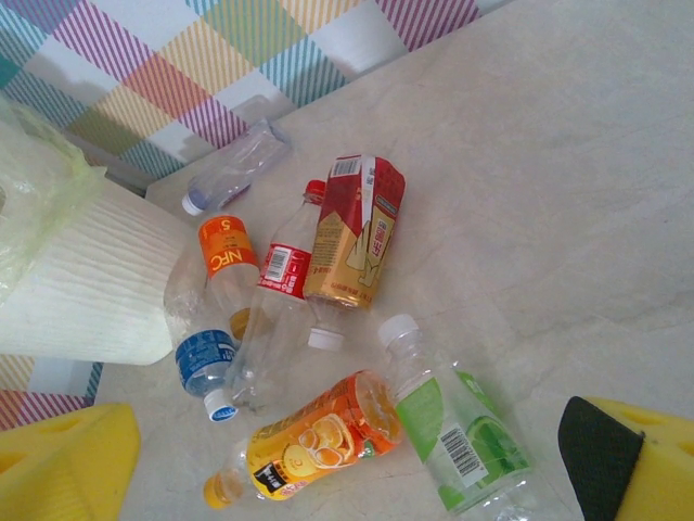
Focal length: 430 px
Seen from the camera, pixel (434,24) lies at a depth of 0.472 m.
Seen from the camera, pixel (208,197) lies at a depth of 0.585 m.
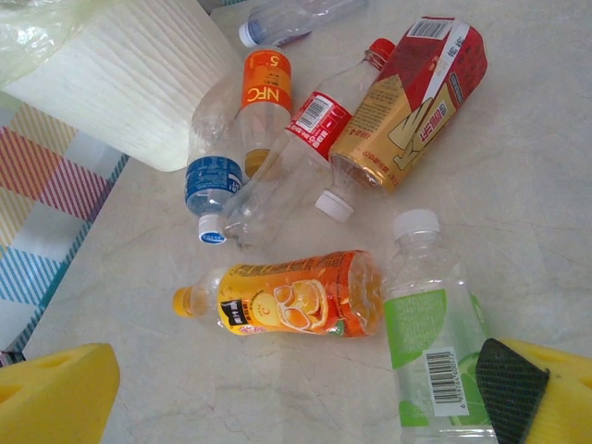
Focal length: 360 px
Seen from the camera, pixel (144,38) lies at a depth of 0.383 m.
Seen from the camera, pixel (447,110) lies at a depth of 0.293 m.
